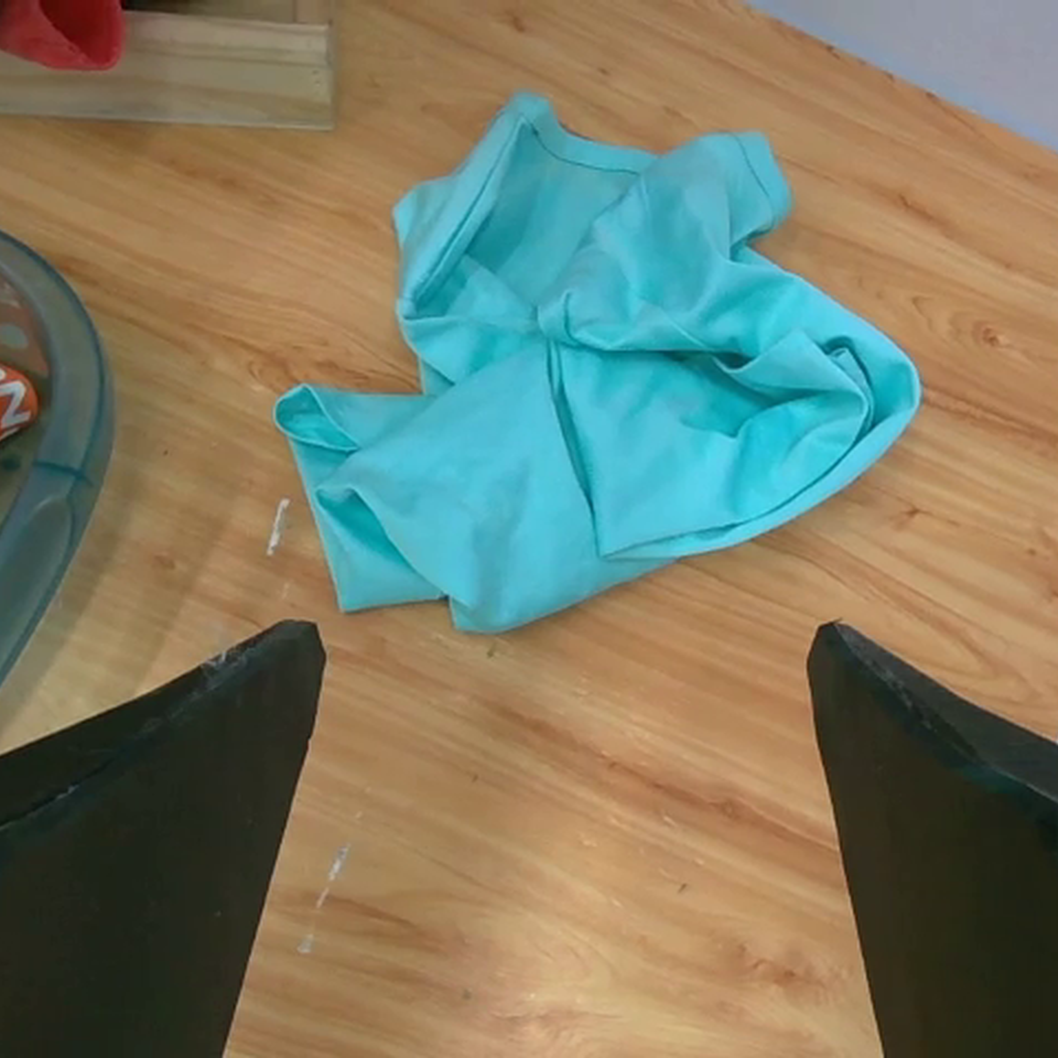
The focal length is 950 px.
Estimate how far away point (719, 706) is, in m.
0.425
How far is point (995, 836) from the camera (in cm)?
8.1
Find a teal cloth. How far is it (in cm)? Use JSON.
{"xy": [660, 397], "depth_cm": 42.9}
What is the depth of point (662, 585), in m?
0.438
